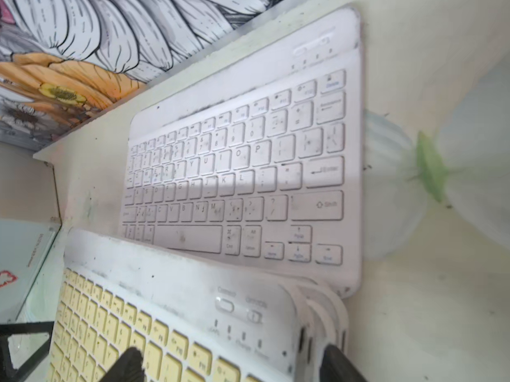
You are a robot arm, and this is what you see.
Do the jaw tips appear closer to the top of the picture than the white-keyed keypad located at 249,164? No.
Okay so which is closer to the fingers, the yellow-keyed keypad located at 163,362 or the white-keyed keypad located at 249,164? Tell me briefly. Looks like the yellow-keyed keypad.
